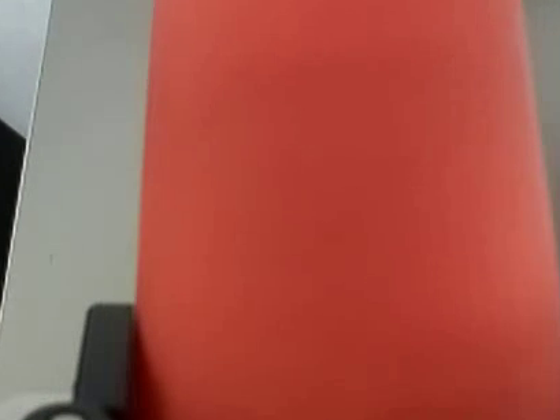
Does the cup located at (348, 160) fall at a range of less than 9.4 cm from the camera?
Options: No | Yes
No
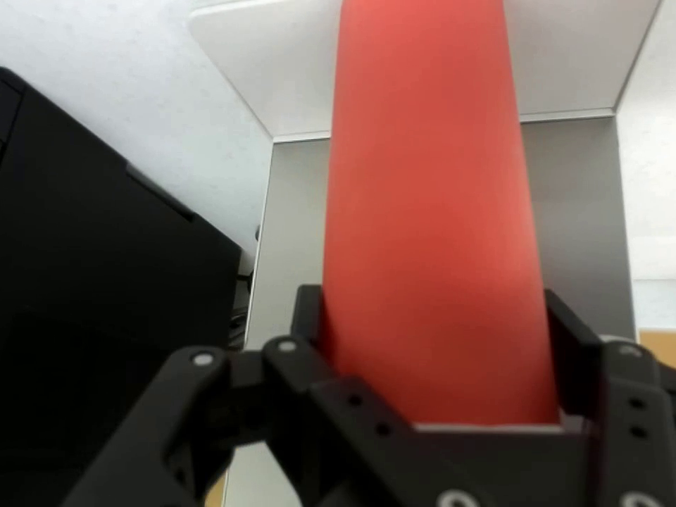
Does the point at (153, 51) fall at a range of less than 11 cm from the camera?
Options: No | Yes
No
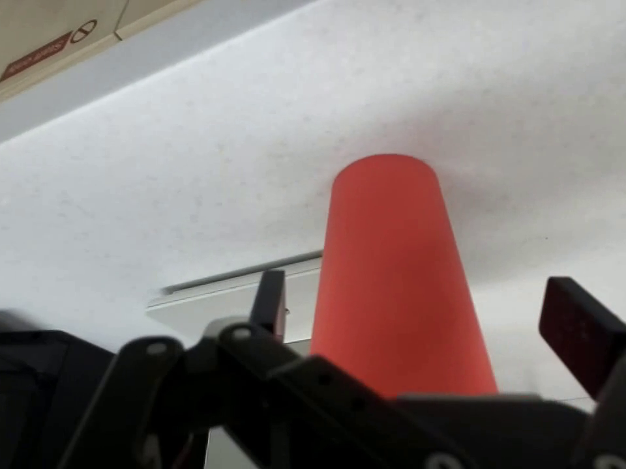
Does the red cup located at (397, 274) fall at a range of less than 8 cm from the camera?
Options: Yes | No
No
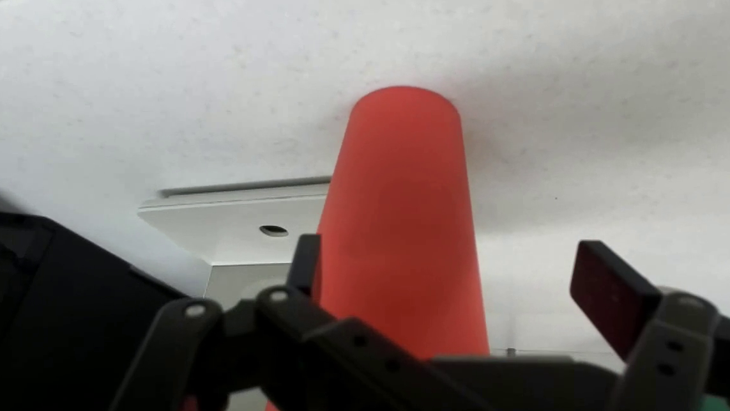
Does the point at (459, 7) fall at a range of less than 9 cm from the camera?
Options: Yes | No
No
